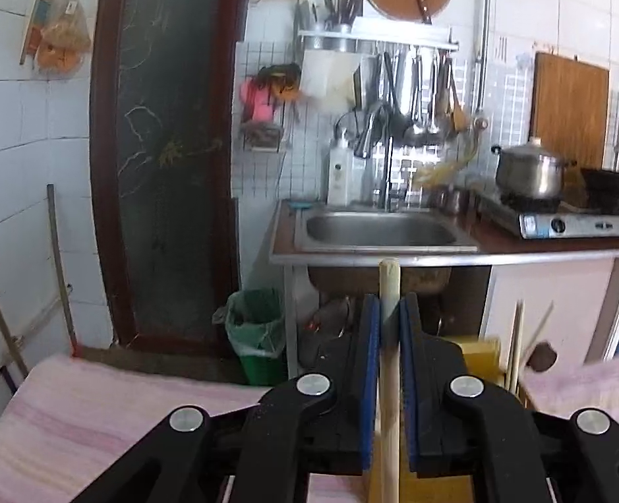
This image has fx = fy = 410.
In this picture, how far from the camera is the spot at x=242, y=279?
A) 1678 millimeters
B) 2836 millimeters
A)
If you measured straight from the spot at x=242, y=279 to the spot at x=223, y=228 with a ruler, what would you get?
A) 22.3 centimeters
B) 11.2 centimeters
A)
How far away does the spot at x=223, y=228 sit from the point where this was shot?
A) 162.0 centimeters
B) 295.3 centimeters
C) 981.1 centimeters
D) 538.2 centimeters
A)
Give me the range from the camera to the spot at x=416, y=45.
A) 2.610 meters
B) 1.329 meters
B)
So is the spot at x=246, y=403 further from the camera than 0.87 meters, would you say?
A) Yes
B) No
B)
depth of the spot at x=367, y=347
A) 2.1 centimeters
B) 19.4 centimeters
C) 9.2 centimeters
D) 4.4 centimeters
C)
